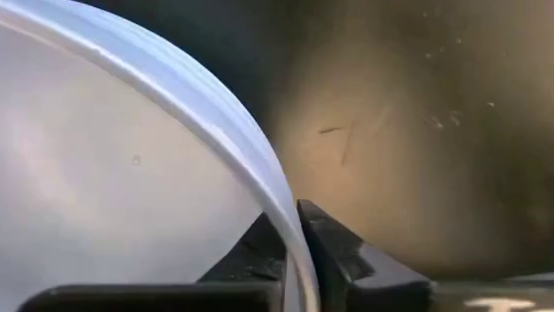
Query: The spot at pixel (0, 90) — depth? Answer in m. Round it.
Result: 0.11 metres
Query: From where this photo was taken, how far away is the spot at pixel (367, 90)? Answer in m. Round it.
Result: 0.13 metres
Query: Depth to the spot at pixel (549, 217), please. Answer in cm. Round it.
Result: 16 centimetres
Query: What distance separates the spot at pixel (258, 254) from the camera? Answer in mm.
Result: 68 millimetres
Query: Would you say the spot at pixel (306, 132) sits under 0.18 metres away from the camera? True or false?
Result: True
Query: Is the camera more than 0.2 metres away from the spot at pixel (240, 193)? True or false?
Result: False
